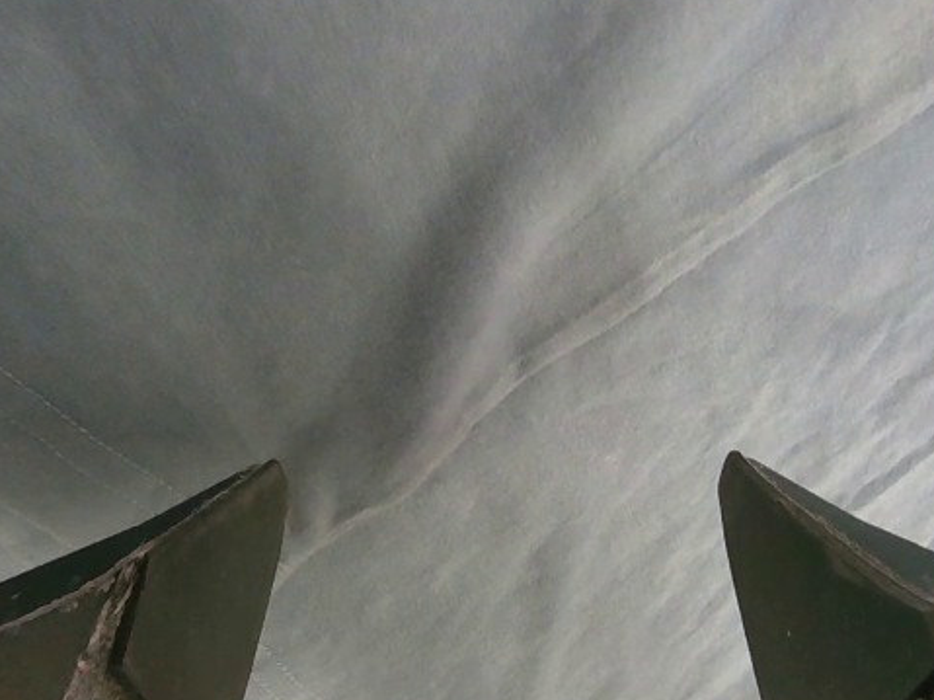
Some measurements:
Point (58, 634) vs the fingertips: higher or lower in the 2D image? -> lower
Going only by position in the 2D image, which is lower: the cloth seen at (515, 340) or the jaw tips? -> the jaw tips
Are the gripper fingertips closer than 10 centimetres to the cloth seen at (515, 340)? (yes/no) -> yes
